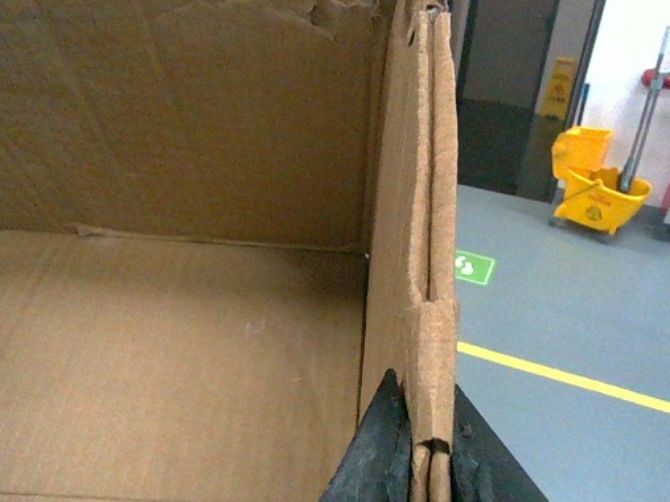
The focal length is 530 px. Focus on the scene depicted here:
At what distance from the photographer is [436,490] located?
0.230 ft

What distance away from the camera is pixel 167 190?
293 mm

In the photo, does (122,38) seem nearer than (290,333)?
Yes

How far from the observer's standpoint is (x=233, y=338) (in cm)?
28.8

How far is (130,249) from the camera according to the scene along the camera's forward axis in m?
0.33

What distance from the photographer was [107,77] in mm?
232

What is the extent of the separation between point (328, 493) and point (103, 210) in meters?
0.28

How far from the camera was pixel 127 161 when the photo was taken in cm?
27.6

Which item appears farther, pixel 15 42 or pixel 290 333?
pixel 290 333

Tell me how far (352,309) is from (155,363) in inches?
4.24

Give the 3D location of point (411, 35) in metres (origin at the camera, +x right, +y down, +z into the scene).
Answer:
(0.022, -0.061, 0.148)

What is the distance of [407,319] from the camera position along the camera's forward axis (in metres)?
0.09

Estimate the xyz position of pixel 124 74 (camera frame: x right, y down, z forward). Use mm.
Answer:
(-89, -75, 230)

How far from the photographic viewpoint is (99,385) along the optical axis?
0.28 metres

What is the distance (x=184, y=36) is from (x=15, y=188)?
0.15 meters

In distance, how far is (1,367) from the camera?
0.28m

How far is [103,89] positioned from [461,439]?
0.23 m

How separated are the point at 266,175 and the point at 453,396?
0.694 ft

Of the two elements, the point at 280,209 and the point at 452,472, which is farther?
the point at 280,209

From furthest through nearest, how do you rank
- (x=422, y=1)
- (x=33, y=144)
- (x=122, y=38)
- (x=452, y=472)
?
(x=33, y=144) → (x=122, y=38) → (x=422, y=1) → (x=452, y=472)

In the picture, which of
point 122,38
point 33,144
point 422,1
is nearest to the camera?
point 422,1

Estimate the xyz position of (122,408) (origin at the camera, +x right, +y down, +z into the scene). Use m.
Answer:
(-0.105, 0.079, 0.267)

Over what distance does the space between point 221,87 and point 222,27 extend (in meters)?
0.03
